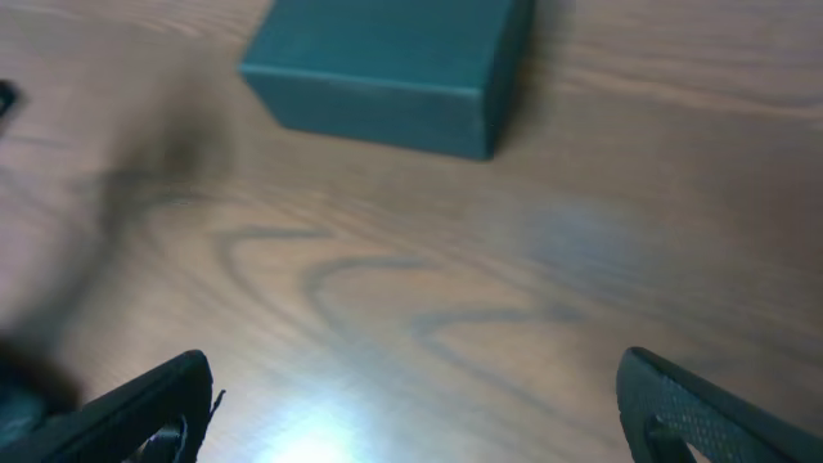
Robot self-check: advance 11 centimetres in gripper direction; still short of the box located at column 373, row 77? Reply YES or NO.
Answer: YES
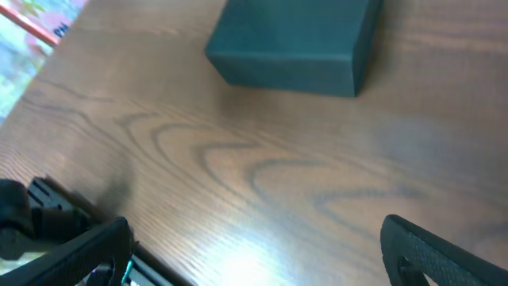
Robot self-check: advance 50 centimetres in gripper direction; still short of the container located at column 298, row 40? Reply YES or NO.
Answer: NO
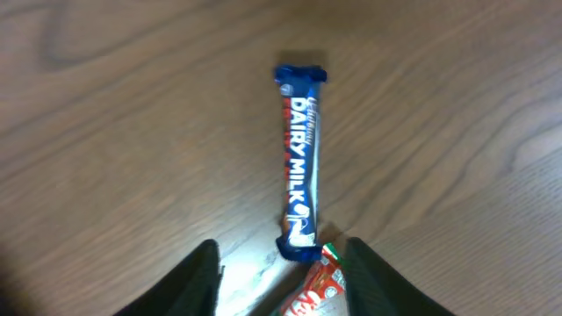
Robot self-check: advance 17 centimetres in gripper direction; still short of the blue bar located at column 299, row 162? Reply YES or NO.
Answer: NO
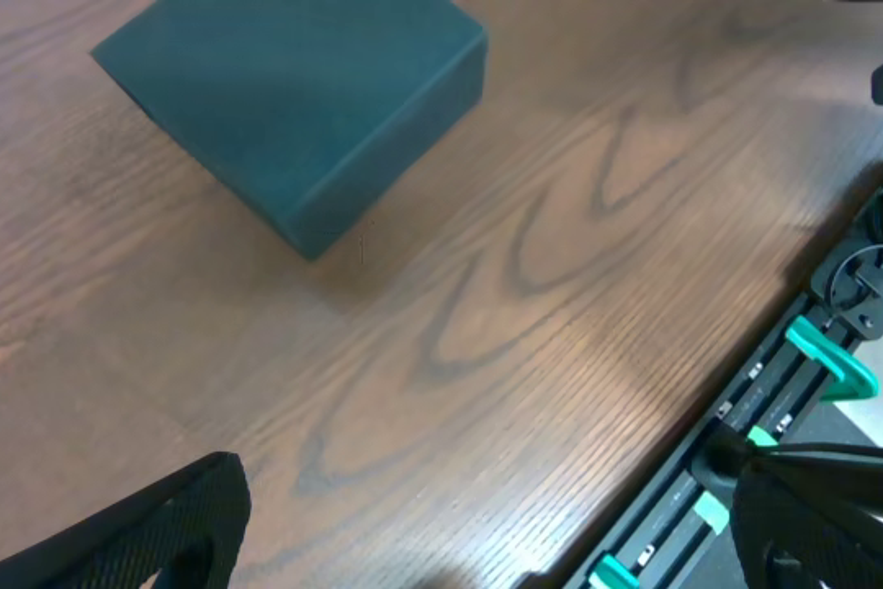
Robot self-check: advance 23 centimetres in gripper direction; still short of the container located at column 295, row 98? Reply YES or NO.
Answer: YES
